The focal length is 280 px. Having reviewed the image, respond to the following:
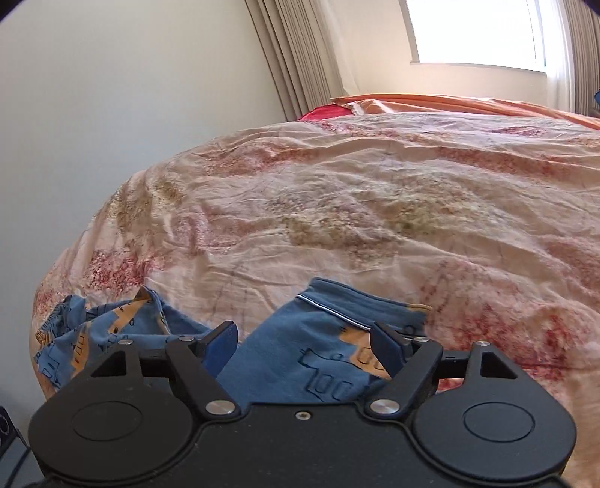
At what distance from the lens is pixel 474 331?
0.652 feet

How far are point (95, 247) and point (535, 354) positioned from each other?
0.741 meters

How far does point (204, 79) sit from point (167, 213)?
5.785 feet

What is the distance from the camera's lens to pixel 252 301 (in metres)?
0.290

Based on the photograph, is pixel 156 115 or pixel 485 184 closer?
pixel 485 184

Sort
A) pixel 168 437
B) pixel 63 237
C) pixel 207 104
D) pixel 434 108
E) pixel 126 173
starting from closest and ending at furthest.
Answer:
1. pixel 168 437
2. pixel 434 108
3. pixel 63 237
4. pixel 126 173
5. pixel 207 104

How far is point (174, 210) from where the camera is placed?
49.9cm

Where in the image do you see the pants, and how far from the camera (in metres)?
(75,334), 0.296 metres

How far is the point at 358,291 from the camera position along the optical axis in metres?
0.258

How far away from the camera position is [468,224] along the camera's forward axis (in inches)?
10.76

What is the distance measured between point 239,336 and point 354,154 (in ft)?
1.243

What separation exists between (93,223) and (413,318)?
29.15 inches

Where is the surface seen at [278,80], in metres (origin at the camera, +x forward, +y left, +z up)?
(2.325, 0.247, 1.725)

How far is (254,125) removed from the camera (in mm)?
2228

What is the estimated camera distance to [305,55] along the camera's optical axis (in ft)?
6.630

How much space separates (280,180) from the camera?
49.1 cm

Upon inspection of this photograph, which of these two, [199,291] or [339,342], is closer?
[339,342]

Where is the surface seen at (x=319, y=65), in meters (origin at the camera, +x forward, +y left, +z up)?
(2.047, -0.140, 1.702)

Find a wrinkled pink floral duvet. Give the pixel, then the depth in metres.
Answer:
(375, 210), 0.350 metres
